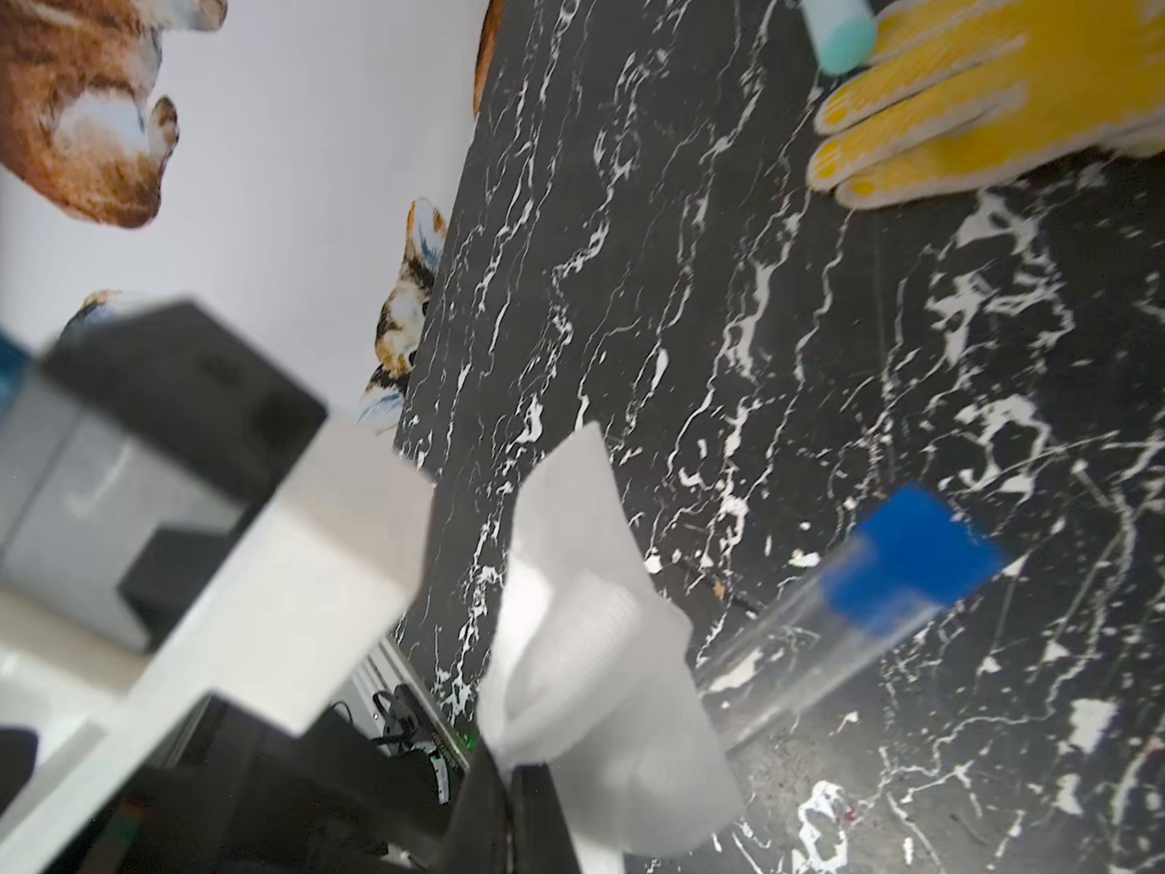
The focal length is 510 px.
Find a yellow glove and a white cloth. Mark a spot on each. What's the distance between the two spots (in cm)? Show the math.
Yellow glove: at (997, 84), depth ≈ 22.3 cm
White cloth: at (589, 699), depth ≈ 8.8 cm
Gap across the image ≈ 27.5 cm
Depth gap = 22.3 - 8.8 = 13.5 cm
Straight-line distance = sqrt(gap across the image^2 + depth gap^2) = sqrt(27.5^2 + 13.5^2) = 30.6 cm
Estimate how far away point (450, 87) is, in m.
0.58
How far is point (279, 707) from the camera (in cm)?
6.4
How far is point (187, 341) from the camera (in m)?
0.07
